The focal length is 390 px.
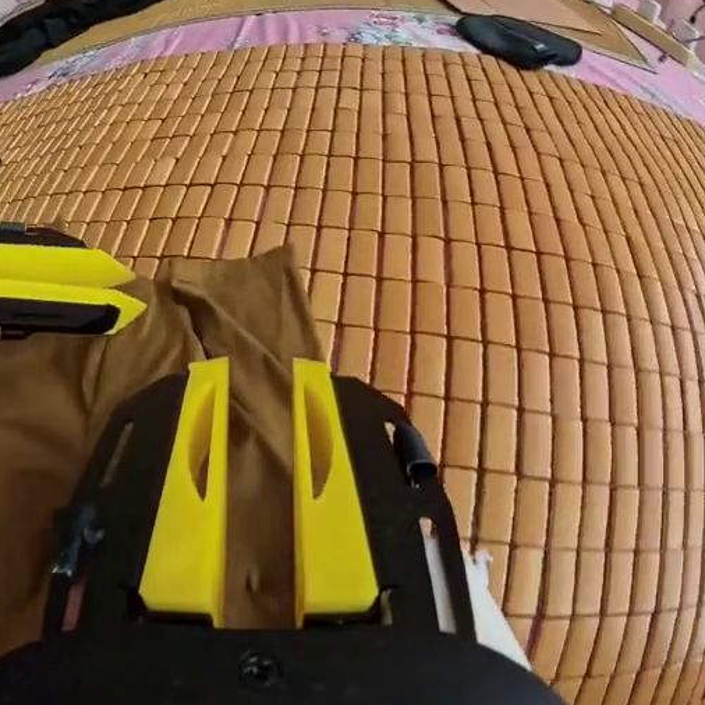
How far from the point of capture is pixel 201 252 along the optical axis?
1.184 ft

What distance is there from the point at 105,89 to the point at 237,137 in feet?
1.205

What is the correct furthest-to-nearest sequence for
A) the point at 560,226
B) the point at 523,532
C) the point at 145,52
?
the point at 145,52, the point at 560,226, the point at 523,532

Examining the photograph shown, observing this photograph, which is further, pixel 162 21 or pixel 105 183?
pixel 162 21

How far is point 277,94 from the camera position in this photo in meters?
0.478

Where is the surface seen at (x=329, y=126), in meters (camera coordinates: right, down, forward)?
(-0.017, -0.281, 0.446)

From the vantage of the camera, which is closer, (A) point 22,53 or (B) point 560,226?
(B) point 560,226

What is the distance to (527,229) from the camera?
39.0 cm

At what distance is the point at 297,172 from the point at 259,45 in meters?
0.374

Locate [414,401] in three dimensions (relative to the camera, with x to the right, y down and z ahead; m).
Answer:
(0.050, 0.039, 0.314)

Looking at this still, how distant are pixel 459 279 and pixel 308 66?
1.403 ft

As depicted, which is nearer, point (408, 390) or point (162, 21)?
point (408, 390)

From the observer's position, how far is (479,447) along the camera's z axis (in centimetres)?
30.2

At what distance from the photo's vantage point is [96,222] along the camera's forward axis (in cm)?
38.0

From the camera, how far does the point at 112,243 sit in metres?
0.367

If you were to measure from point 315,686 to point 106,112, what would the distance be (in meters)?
0.738

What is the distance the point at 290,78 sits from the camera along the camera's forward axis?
0.496 m

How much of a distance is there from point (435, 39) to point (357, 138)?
341 mm

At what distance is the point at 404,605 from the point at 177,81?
71.9 cm

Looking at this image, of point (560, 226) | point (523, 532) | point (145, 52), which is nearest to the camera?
point (523, 532)

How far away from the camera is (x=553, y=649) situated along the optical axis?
24.0 centimetres

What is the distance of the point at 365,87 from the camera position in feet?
1.601

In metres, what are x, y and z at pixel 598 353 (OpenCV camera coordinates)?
(0.232, 0.000, 0.339)
